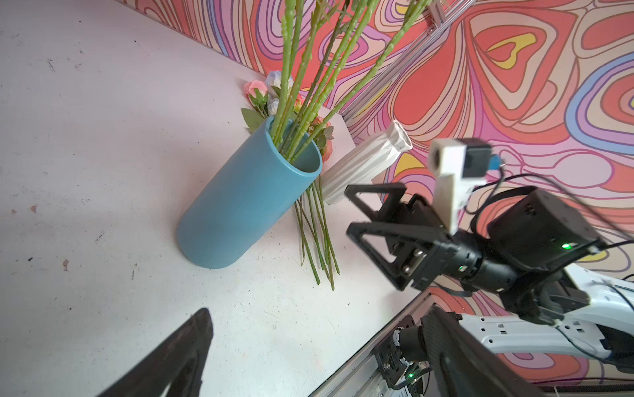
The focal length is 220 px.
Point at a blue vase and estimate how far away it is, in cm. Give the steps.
Location: (256, 186)
Endpoints: (218, 171), (275, 222)
Span in the image = √((275 − 218)² + (222 − 171)²) = 76 px
Actual span ≈ 7.8 cm
Depth = focal length × actual span / span in the image = 220 × 7.8 / 76 = 22.6 cm
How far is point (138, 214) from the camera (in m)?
0.286
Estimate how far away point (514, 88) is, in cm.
62.3
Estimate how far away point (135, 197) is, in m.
0.292
